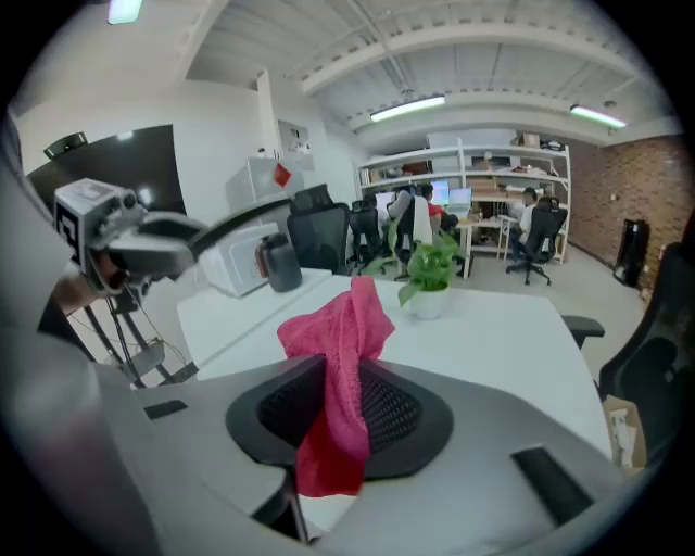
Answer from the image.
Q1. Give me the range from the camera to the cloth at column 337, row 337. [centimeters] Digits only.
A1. 10.9

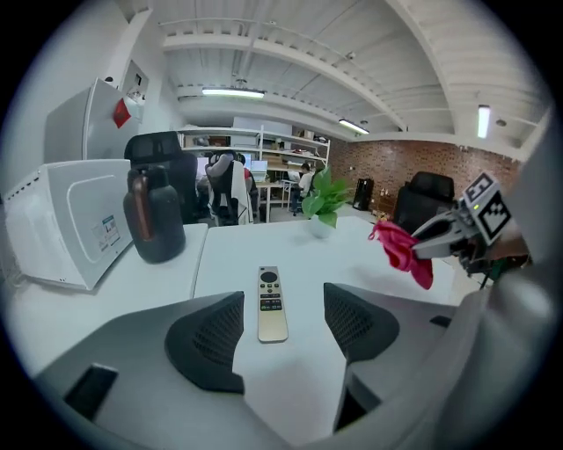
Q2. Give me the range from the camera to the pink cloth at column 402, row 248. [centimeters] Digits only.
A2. 19.1

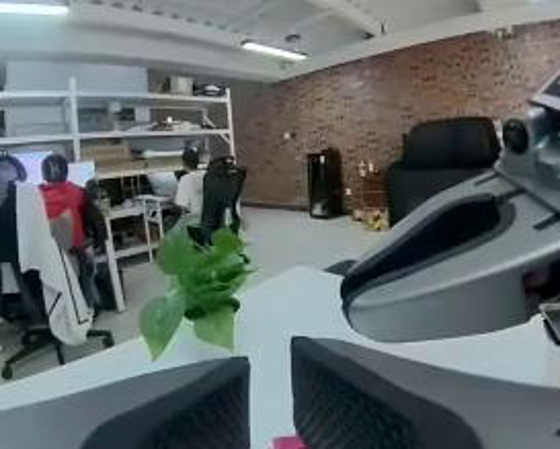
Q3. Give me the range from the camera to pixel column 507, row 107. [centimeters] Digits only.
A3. 335.3

